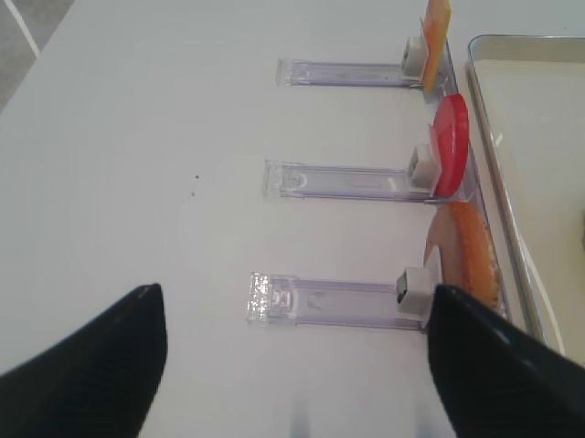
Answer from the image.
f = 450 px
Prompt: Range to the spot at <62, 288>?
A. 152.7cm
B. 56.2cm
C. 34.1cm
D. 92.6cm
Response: C

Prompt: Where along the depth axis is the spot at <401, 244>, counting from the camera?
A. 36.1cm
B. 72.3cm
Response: A

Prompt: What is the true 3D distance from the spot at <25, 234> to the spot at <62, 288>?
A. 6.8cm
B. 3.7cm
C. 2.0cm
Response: A

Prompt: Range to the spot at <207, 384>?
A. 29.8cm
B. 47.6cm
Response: A

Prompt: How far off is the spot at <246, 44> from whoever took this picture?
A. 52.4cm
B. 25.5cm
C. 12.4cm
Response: A

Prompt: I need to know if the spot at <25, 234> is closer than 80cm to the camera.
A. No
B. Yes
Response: B

